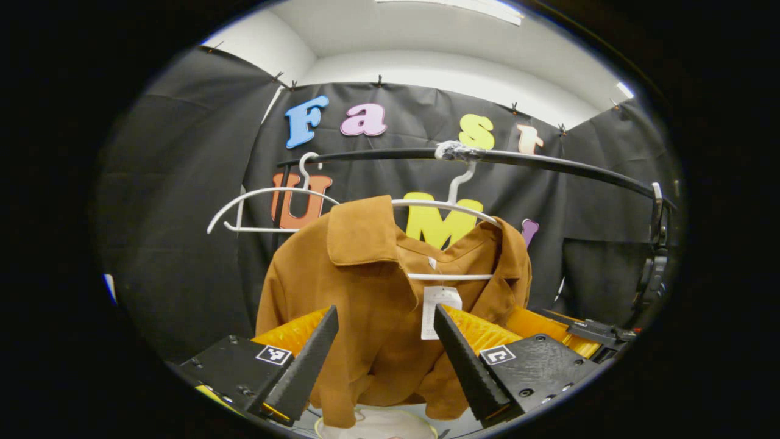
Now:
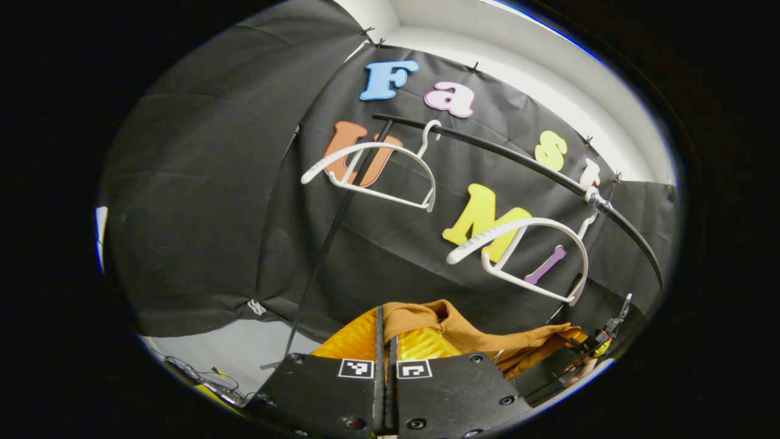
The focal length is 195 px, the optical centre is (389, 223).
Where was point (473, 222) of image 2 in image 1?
[421, 229]
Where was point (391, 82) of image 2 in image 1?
[308, 123]
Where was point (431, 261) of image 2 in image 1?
hidden
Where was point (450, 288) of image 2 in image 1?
hidden
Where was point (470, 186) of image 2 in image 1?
[406, 197]
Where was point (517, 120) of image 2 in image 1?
[432, 117]
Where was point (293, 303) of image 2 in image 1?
hidden
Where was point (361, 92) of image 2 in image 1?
[287, 141]
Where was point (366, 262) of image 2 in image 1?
hidden
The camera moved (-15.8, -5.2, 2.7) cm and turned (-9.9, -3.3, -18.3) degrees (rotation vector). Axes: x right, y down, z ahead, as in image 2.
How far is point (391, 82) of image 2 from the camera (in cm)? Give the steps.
In image 1: (308, 123)
Lens distortion: too large to triangulate
Depth ≈ 69.6 cm
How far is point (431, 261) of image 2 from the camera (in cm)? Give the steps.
In image 1: hidden, so can't triangulate
Depth ≈ 79.8 cm
